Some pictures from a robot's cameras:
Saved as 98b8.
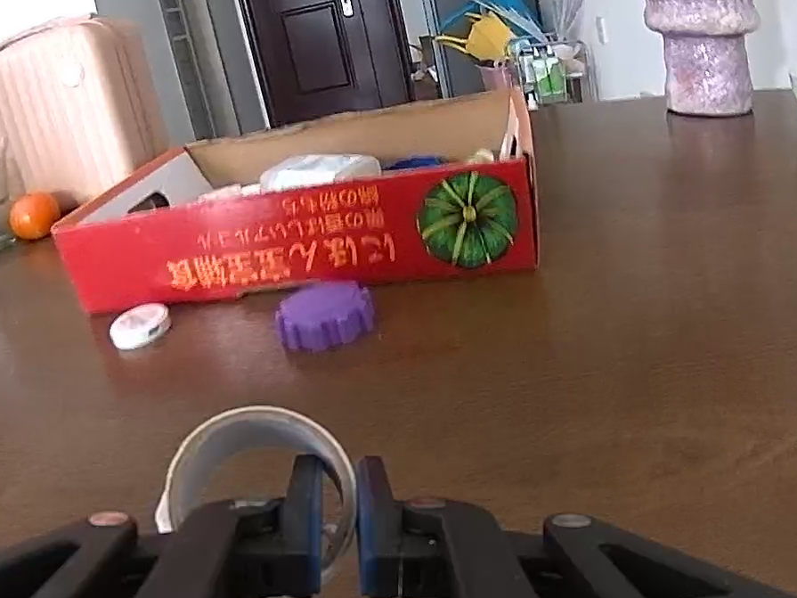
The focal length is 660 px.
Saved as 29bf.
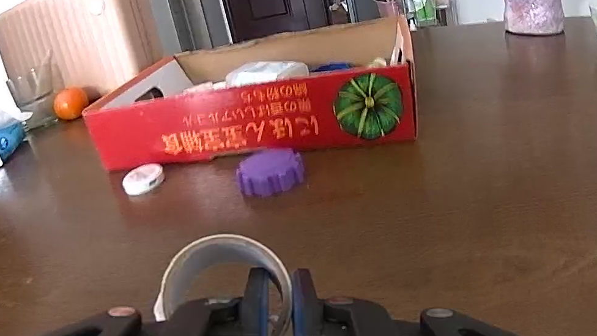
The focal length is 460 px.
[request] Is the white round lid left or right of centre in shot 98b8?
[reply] Left.
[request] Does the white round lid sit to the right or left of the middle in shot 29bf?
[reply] Left.
